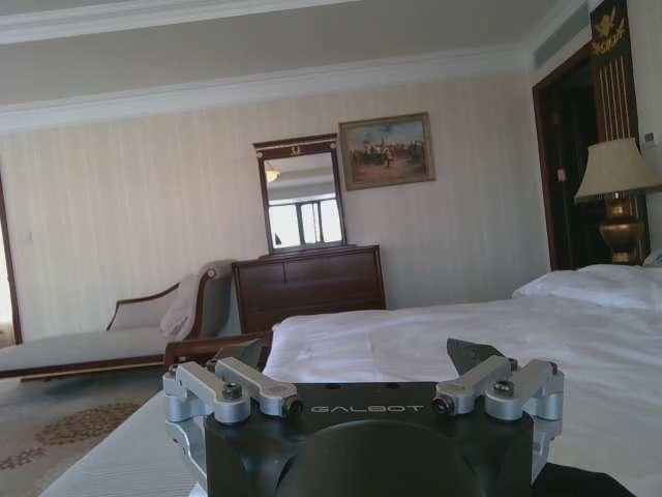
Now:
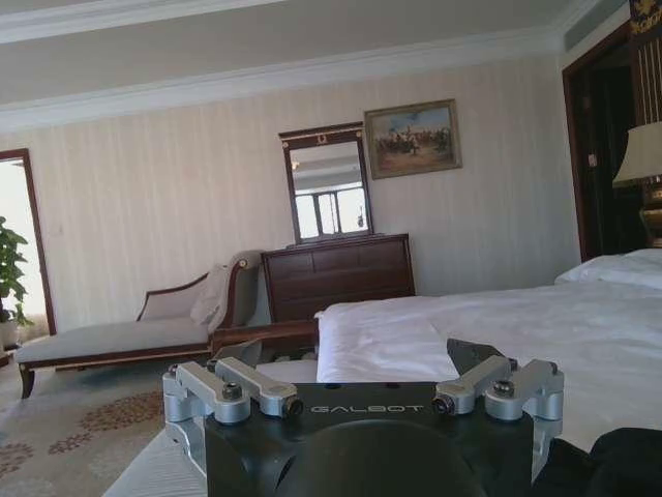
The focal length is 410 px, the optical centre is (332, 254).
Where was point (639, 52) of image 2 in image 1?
[600, 72]
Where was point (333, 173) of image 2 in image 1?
[307, 184]
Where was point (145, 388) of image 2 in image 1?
[108, 400]
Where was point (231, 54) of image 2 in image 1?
[205, 64]
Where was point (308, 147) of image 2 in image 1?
[282, 158]
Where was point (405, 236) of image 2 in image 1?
[376, 247]
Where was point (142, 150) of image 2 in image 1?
[115, 158]
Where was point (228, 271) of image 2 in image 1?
[197, 281]
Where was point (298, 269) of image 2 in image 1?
[269, 280]
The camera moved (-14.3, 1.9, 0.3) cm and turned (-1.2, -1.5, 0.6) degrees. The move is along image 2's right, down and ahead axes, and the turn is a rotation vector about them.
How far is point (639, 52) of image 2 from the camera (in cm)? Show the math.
In image 1: (600, 72)
Lens distortion: small
Without the rotation = (600, 72) rotated by (1.2, 1.5, -0.6) degrees = (616, 55)
Parallax in x = 616 - 639 = -23 px
Pixels from centre = 616 - 332 = 284 px
Depth = (focal length * move right - pixels from centre * move ahead) / parallax = (410 * (-14.3) - 284 * 0.3) / (-23) = (-5863 - 85.2) / (-23) = -5948.2 / (-23) = 258.6 cm
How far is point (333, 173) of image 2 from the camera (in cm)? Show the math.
In image 1: (307, 184)
Lens distortion: small
Without the rotation = (307, 184) rotated by (1.2, 1.5, -0.6) degrees = (317, 175)
Parallax in x = 317 - 333 = -16 px
Pixels from centre = 317 - 332 = -15 px
Depth = (focal length * move right - pixels from centre * move ahead) / parallax = (410 * (-14.3) - (-15) * 0.3) / (-16) = (-5863 - (-4.5)) / (-16) = -5858.5 / (-16) = 366.2 cm
